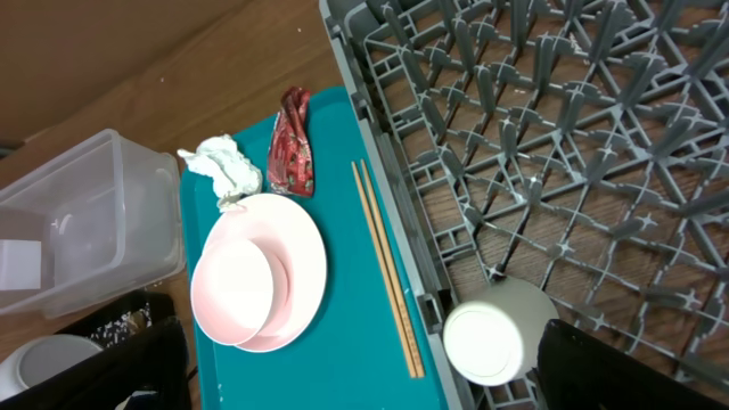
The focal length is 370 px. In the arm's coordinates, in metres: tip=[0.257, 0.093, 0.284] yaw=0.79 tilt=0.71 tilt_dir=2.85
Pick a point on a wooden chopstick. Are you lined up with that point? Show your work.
Wooden chopstick: pixel (360, 189)
Going straight down, the gripper lands at: (473, 291)
Error right in the image ≈ -0.120 m
Error up in the image ≈ 0.110 m
Image right, in the arm's axes = (cos(yaw), sin(yaw)) = (cos(0.79), sin(0.79)) = (0.704, 0.710)
Image up, in the arm's axes = (-sin(yaw), cos(yaw)) = (-0.710, 0.704)
Move = error right × image right + error up × image up = -0.120 × (0.704, 0.710) + 0.110 × (-0.710, 0.704) = (-0.163, -0.008) m
Goal = tip + move = (0.257, 0.093) + (-0.163, -0.008) = (0.094, 0.085) m
Length of the move = √((-0.163)² + (-0.008)²) = 0.163 m
Lined up (within 0.02 m)? 0.163 ≥ 0.02, so no
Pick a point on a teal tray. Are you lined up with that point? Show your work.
Teal tray: pixel (337, 370)
Going straight down, the gripper lands at: (473, 291)
Error right in the image ≈ -0.146 m
Error up in the image ≈ -0.088 m
Image right, in the arm's axes = (cos(yaw), sin(yaw)) = (cos(0.79), sin(0.79)) = (0.704, 0.710)
Image up, in the arm's axes = (-sin(yaw), cos(yaw)) = (-0.710, 0.704)
Move = error right × image right + error up × image up = -0.146 × (0.704, 0.710) + (-0.088) × (-0.710, 0.704) = (-0.040, -0.166) m
Goal = tip + move = (0.257, 0.093) + (-0.040, -0.166) = (0.217, -0.073) m
Length of the move = √((-0.040)² + (-0.166)²) = 0.171 m
Lined up (within 0.02 m)? 0.171 ≥ 0.02, so no
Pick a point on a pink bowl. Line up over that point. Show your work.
Pink bowl: pixel (239, 292)
Going straight down, the gripper lands at: (473, 291)
Error right in the image ≈ -0.277 m
Error up in the image ≈ -0.009 m
Image right, in the arm's axes = (cos(yaw), sin(yaw)) = (cos(0.79), sin(0.79)) = (0.704, 0.710)
Image up, in the arm's axes = (-sin(yaw), cos(yaw)) = (-0.710, 0.704)
Move = error right × image right + error up × image up = -0.277 × (0.704, 0.710) + (-0.009) × (-0.710, 0.704) = (-0.189, -0.203) m
Goal = tip + move = (0.257, 0.093) + (-0.189, -0.203) = (0.068, -0.110) m
Length of the move = √((-0.189)² + (-0.203)²) = 0.277 m
Already lined up (within 0.02 m)? 0.277 ≥ 0.02, so no
